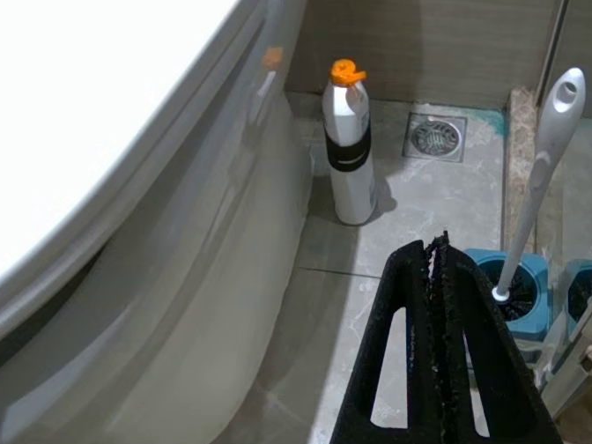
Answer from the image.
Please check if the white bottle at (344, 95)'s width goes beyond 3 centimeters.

Yes

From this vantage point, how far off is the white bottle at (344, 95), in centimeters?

Approximately 65.6 centimeters

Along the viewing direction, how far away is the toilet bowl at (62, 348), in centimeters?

Approximately 33.1 centimeters

